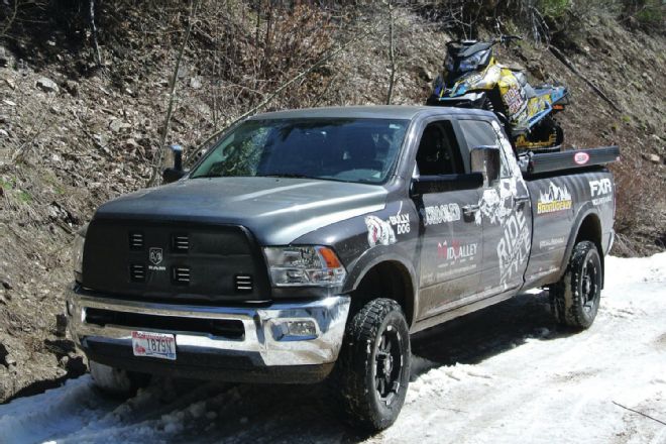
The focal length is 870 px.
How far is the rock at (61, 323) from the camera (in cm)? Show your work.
Endpoints: (60, 313), (61, 337)
Real span ≈ 18.2 cm
Span in the image = √((61 - 60)² + (337 - 313)²) = 24 px
Distance from the camera = focal length · real span / span in the image = 870 · 18.2 / 24 = 659.8 cm
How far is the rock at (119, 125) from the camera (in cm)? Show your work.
Endpoints: (108, 125), (131, 125)
Real span ≈ 25.0 cm
Span in the image = 131 - 108 = 23 px
Distance from the camera = focal length · real span / span in the image = 870 · 25.0 / 23 = 945.7 cm
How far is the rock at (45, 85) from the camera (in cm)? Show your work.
Endpoints: (36, 80), (58, 91)
Real span ≈ 27.1 cm
Span in the image = √((58 - 36)² + (91 - 80)²) = 25 px
Distance from the camera = focal length · real span / span in the image = 870 · 27.1 / 25 = 943.1 cm
